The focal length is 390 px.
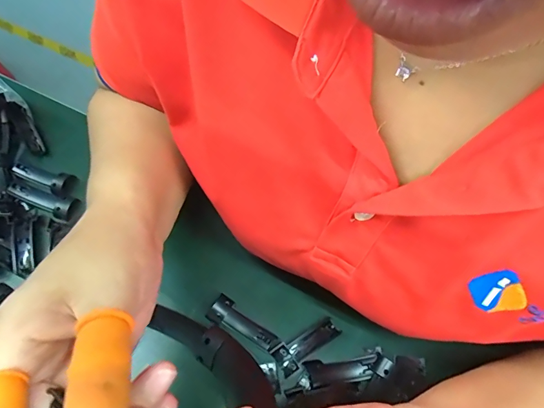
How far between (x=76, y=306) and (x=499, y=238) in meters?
0.20

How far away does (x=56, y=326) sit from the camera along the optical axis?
0.516 feet

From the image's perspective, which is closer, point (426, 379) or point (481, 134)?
point (481, 134)

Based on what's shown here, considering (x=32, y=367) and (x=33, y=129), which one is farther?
(x=33, y=129)

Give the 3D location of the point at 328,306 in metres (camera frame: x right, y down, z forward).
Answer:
(0.050, 0.092, 0.359)

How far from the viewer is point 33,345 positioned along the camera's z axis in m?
0.15

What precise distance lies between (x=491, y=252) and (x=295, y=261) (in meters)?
0.12

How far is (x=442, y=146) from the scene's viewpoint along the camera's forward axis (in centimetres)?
21.0

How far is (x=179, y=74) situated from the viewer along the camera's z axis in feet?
0.80

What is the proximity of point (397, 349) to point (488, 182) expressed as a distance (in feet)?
0.69

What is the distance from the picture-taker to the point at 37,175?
1.287 ft

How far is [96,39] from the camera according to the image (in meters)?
0.29

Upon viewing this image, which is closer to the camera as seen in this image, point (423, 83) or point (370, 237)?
point (423, 83)

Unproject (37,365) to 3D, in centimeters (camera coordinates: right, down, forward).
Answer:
(-9.4, 6.4, 15.2)

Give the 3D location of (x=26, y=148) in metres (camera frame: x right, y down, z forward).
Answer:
(-0.261, -0.058, 0.402)

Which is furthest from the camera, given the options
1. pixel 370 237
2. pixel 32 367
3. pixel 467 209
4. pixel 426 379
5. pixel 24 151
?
pixel 24 151

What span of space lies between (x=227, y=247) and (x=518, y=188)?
252 mm

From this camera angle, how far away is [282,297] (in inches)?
14.13

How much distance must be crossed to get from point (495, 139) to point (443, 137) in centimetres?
2.7

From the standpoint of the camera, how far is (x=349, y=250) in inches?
9.76

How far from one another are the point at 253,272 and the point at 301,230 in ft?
0.42

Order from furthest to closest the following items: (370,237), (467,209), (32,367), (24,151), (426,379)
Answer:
(24,151) → (426,379) → (370,237) → (467,209) → (32,367)

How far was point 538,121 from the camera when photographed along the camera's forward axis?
174mm
